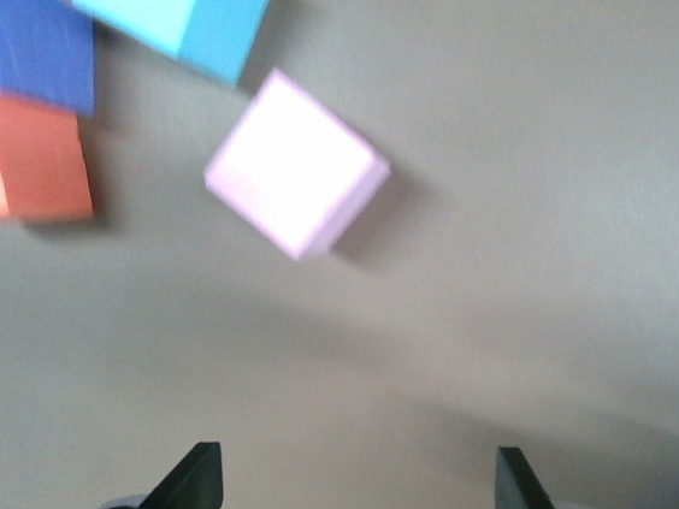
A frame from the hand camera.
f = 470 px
<question>Looking from the camera, where would a wedge on the orange block at pixel (x=43, y=181) stop it from drifting sideways into the pink block at pixel (x=290, y=169), right or left?</question>
<answer>Right.</answer>
<question>If the image were flipped horizontally, which would be further left, the orange block at pixel (x=43, y=181) or the pink block at pixel (x=290, y=169)?</question>
<answer>The pink block.</answer>
